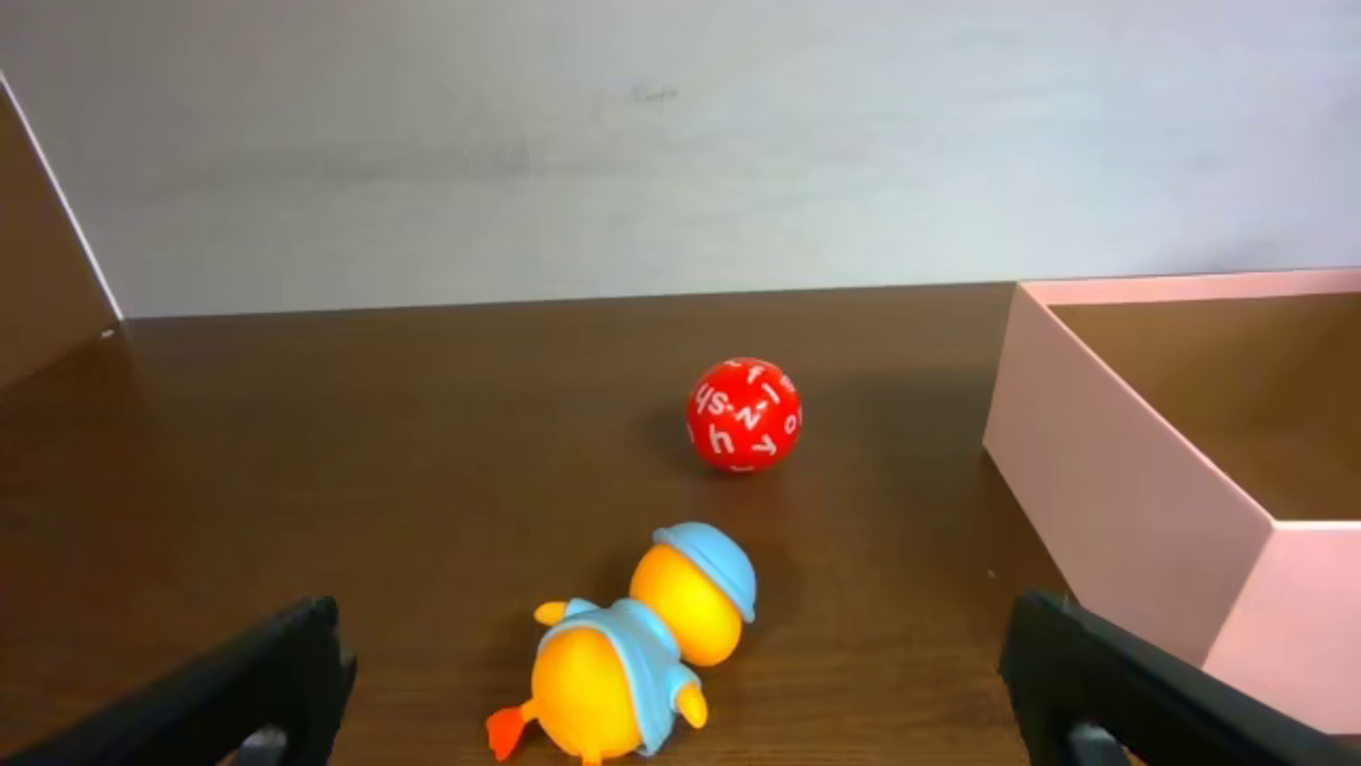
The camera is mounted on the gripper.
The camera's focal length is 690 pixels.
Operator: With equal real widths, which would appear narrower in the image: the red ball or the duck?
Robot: the red ball
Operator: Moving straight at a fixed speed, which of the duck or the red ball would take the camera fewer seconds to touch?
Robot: the duck
